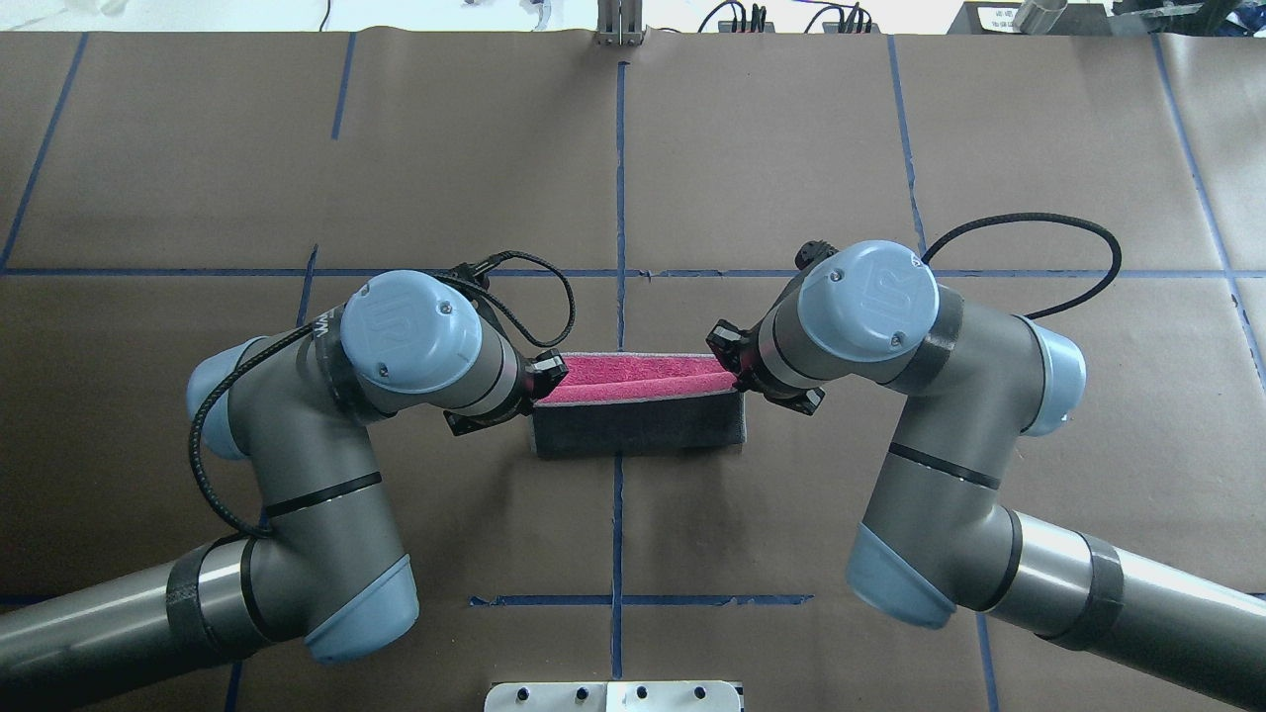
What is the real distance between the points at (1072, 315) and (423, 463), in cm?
83.0
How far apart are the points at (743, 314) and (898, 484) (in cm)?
43.5
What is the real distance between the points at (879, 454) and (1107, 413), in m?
0.28
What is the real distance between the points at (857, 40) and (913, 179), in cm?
25.4
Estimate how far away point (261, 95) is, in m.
0.99
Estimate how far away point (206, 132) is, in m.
0.97
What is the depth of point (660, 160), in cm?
95.9
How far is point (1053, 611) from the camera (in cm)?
44.9
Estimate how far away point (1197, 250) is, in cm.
91.5
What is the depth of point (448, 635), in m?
0.74
